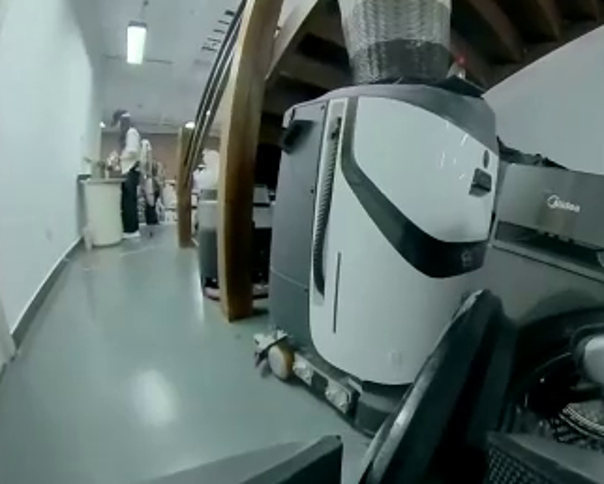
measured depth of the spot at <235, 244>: 1.576 metres.
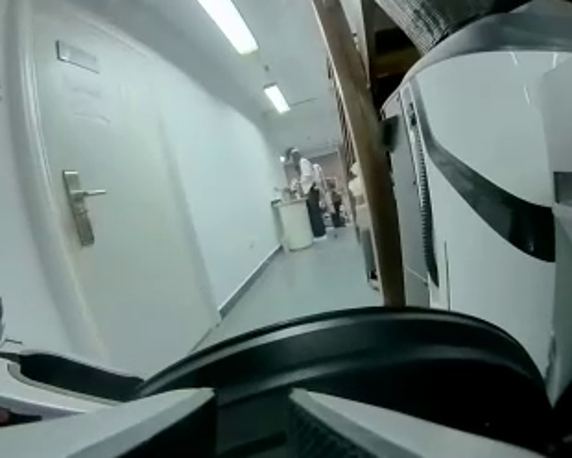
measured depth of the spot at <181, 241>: 1.759 metres.
